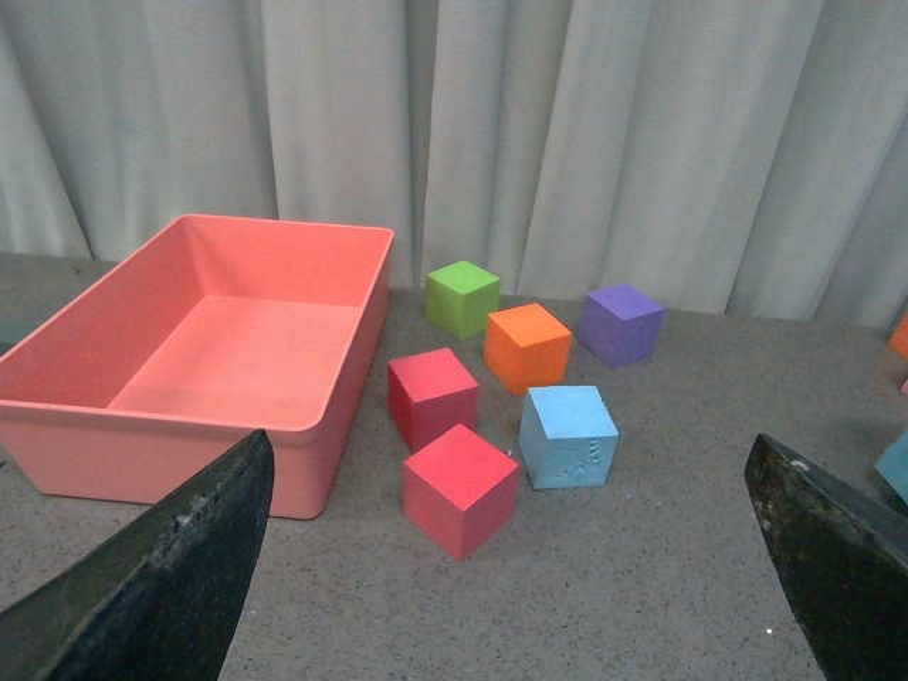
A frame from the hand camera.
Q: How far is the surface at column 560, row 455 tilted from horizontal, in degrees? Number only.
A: 88
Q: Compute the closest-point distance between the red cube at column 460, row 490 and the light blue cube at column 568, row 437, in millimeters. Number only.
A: 36
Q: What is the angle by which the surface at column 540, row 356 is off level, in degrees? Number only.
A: 89
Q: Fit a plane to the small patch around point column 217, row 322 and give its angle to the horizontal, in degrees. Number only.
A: 1
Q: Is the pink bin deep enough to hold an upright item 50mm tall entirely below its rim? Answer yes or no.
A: yes
